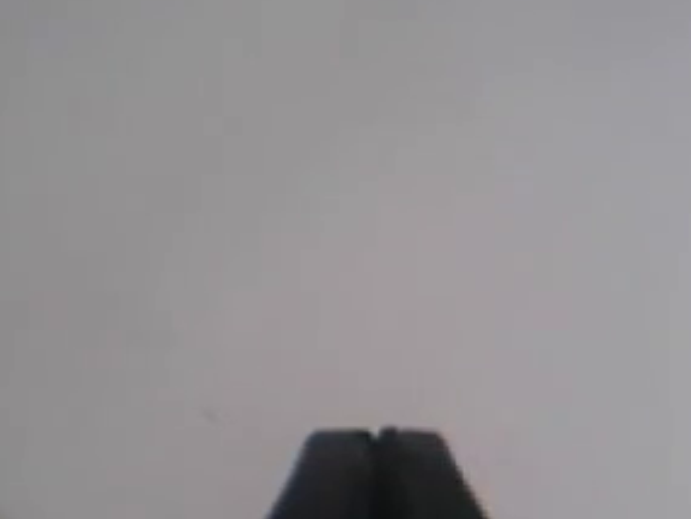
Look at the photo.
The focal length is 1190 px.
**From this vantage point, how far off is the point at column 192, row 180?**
0.648 m

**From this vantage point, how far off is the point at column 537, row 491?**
0.718 m

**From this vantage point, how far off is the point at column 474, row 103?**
0.641 m

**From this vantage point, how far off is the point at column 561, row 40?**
0.631 m

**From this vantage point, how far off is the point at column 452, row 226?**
0.663 m

